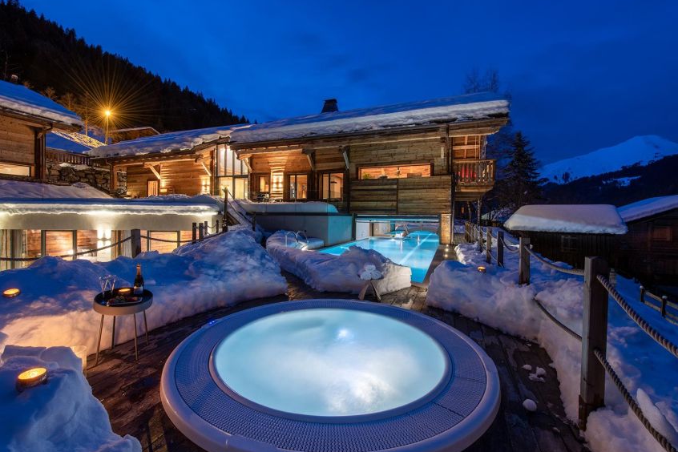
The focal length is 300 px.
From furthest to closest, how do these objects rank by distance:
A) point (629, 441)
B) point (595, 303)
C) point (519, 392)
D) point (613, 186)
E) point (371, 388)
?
point (613, 186), point (371, 388), point (519, 392), point (595, 303), point (629, 441)

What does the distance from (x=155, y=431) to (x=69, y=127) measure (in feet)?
49.9

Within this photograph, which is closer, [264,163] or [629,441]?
[629,441]

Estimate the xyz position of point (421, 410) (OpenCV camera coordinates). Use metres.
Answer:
(0.66, 1.49, 2.53)

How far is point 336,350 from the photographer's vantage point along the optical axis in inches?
188

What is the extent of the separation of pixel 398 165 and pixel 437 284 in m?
9.84

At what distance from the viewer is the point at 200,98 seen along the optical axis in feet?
153

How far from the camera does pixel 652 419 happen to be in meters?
1.88

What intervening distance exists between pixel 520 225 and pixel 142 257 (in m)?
20.0

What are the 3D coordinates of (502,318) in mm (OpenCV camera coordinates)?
(2327, 1317, 4496)

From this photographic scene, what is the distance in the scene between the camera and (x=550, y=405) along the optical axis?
9.30 feet

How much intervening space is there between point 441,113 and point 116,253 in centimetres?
1335

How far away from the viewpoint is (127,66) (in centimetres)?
4149

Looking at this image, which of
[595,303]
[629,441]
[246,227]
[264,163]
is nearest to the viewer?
[629,441]

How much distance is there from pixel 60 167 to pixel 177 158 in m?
9.81

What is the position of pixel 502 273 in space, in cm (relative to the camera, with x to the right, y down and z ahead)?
(271, 79, 522)

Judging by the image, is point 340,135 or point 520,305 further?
point 340,135

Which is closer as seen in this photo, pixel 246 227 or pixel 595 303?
pixel 595 303

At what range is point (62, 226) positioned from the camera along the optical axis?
31.5 ft

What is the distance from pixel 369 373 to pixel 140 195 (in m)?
19.8

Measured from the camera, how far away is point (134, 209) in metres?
10.1

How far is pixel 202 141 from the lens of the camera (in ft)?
51.0

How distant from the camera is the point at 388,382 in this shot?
4261 mm
